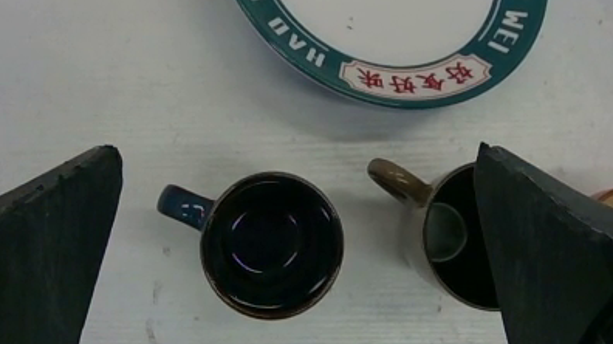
On a mirror-reversed display of this view, which side of the brown mug at (x=445, y=248) would the black mug at (x=273, y=231) show up on, right or left?
(A) left
(B) right
-> B
From the camera's view, which side of the gripper, left or right, is opposite the side the brown mug at (x=445, y=248) is on?
(A) left
(B) right
-> A
